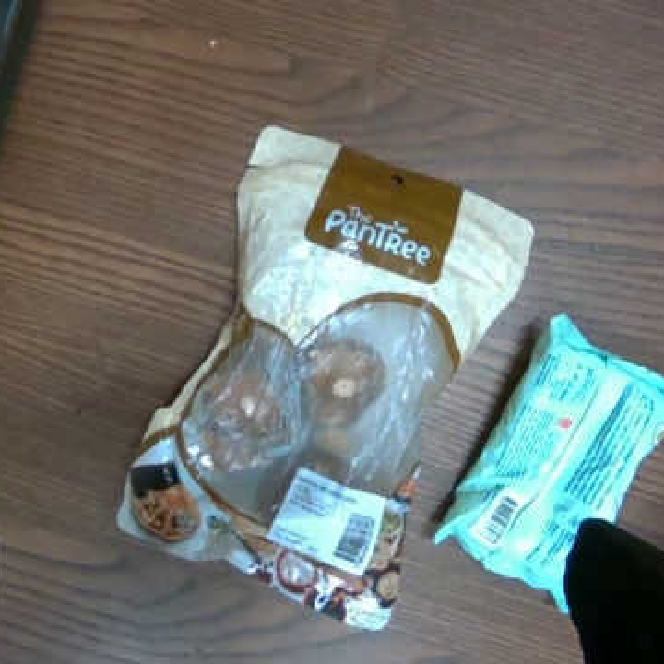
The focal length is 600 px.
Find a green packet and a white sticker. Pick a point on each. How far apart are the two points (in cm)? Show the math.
Green packet: at (594, 408), depth ≈ 28.8 cm
White sticker: at (329, 515), depth ≈ 27.8 cm
Difference in the image plane ≈ 13.8 cm
Depth difference = 28.8 - 27.8 = 1.0 cm
Total distance = √(difference in the image plane² + depth difference²) = √(13.8² + 1.0²) = 13.8 cm
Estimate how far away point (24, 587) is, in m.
0.315
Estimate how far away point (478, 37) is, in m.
0.330
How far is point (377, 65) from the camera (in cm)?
32.9
